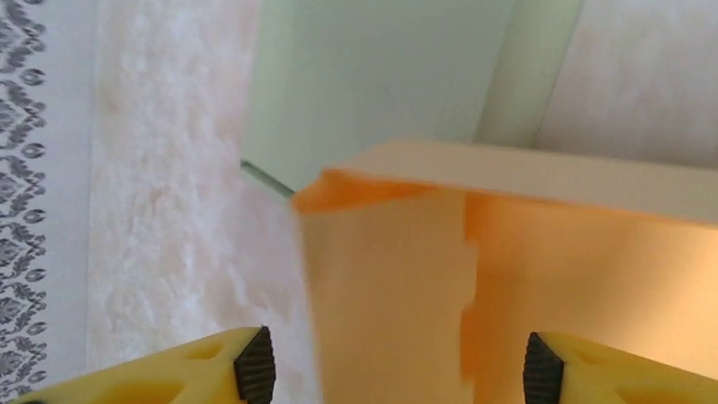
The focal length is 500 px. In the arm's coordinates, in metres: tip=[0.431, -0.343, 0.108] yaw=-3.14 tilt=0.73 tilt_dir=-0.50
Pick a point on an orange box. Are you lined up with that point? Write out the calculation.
Orange box: pixel (606, 283)
Going straight down, the gripper lands at: (560, 255)
Error right in the picture ≈ 0.015 m
Error up in the picture ≈ -0.006 m
Picture right, in the arm's axes = (cos(yaw), sin(yaw)) = (cos(-3.14), sin(-3.14)) = (-1.000, -0.002)
Picture up, in the arm's axes = (-sin(yaw), cos(yaw)) = (0.002, -1.000)
Move = error right · picture right + error up · picture up = 0.015 · (-1.000, -0.002) + (-0.006) · (0.002, -1.000) = (-0.015, 0.006) m
Target = tip + move = (0.431, -0.343) + (-0.015, 0.006) = (0.416, -0.337) m
Distance to move = √((-0.015)² + 0.006²) = 0.016 m
Lined up (within 0.02 m)? 0.016 < 0.02, so yes
